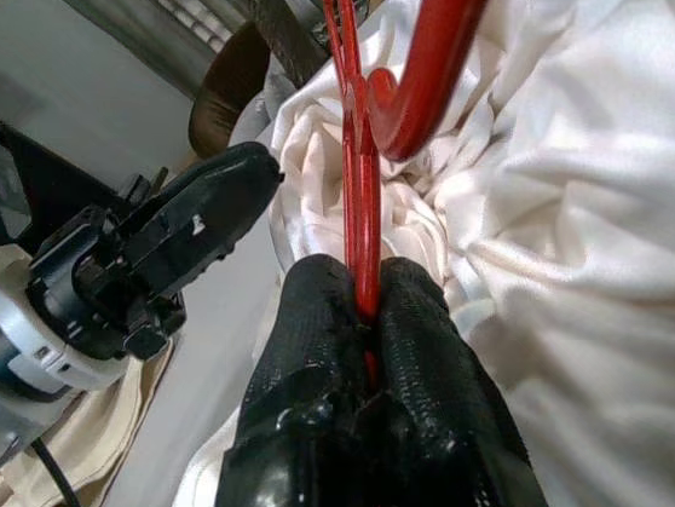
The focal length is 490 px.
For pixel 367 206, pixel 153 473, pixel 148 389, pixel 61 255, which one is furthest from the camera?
pixel 148 389

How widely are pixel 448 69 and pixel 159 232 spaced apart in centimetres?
16.1

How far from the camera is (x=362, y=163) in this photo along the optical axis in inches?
3.44

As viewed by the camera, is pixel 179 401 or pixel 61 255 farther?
pixel 179 401

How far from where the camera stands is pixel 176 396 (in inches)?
18.39

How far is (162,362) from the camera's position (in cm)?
53.7

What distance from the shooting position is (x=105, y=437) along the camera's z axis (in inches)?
21.46

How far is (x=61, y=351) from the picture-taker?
0.19m

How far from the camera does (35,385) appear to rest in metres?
0.20

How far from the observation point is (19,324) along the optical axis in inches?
7.16

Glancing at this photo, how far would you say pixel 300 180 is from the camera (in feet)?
0.72

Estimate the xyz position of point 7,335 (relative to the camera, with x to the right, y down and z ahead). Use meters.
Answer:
(-0.124, 0.031, 0.182)

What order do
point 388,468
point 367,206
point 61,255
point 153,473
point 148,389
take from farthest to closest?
point 148,389, point 153,473, point 61,255, point 367,206, point 388,468

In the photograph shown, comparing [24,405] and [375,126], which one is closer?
[375,126]

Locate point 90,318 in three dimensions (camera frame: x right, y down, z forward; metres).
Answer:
(-0.097, 0.026, 0.190)

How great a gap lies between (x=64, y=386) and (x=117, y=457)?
0.34m

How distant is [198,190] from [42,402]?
0.12 metres

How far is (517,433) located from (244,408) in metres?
0.03

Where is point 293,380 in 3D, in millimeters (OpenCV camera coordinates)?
(-6, 16, 62)

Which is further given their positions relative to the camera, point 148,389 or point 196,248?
point 148,389

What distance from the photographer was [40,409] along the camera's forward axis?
0.21m

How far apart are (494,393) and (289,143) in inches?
6.97

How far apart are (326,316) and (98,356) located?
0.17 metres
